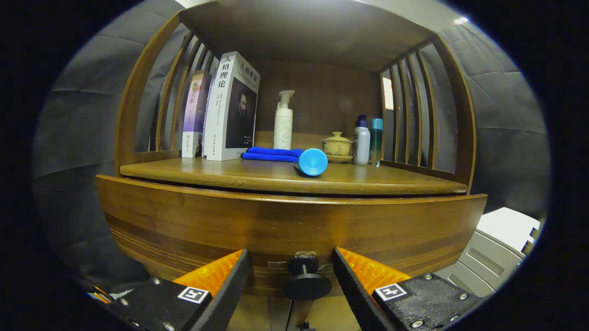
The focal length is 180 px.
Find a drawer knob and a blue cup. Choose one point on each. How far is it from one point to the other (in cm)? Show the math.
Drawer knob: pixel (307, 279), depth ≈ 11.0 cm
Blue cup: pixel (312, 161), depth ≈ 18.6 cm
Difference in the image plane ≈ 10.5 cm
Depth difference = 18.6 − 11.0 = 7.6 cm
Straight-line distance = √(difference in the image plane² + depth difference²) = √(10.5² + 7.6²) = 13.0 cm
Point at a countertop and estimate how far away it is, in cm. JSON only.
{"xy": [283, 177], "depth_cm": 18.1}
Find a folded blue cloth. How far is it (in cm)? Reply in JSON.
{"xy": [272, 152], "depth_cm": 36.7}
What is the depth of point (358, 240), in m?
0.15
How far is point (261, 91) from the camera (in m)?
0.48
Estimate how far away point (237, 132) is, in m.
0.35
